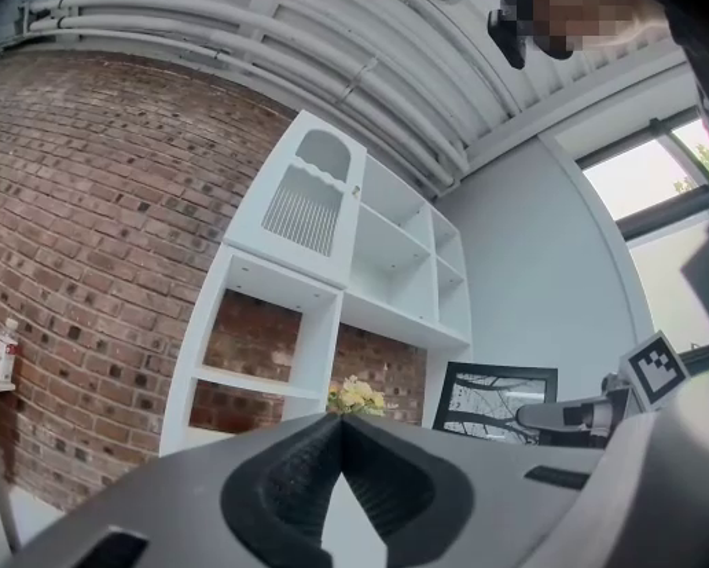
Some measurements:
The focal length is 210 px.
(1) how far between point (x=157, y=351) and point (x=286, y=139)
Use inches. Format: JSON
Solution: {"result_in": 28.9}
(2) how far between point (x=323, y=201) and point (x=173, y=409)
Use inches. Format: JSON
Solution: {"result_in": 22.8}
(3) how far between point (x=504, y=190) and point (x=448, y=345)
Use inches. Format: JSON
Solution: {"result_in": 48.1}
